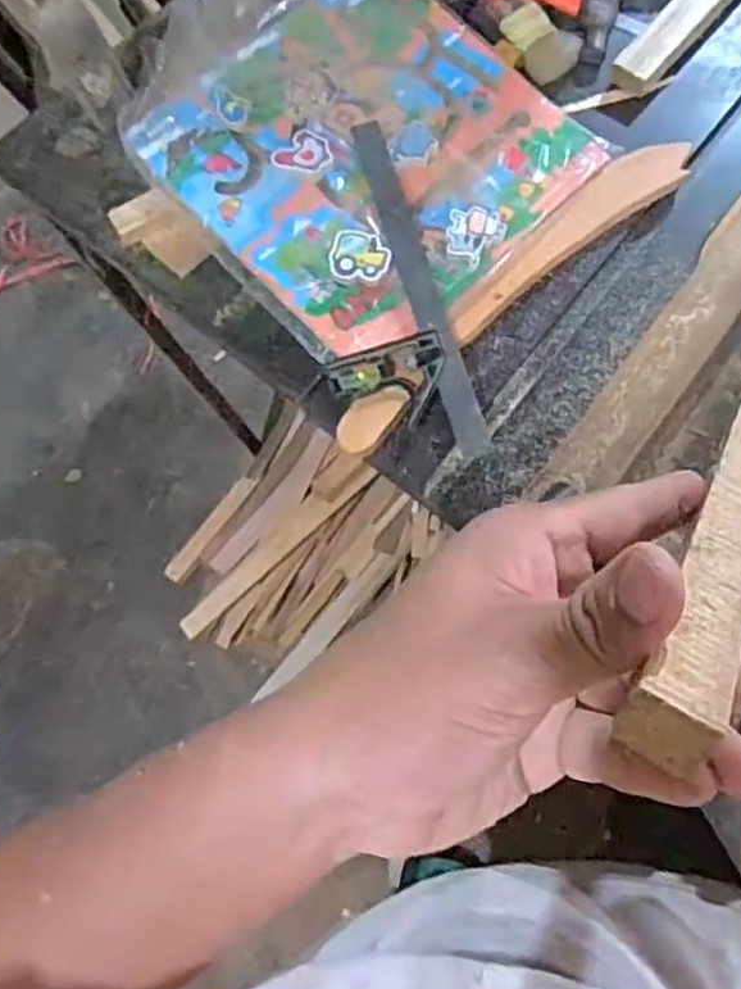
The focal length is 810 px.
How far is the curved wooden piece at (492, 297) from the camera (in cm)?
66.6
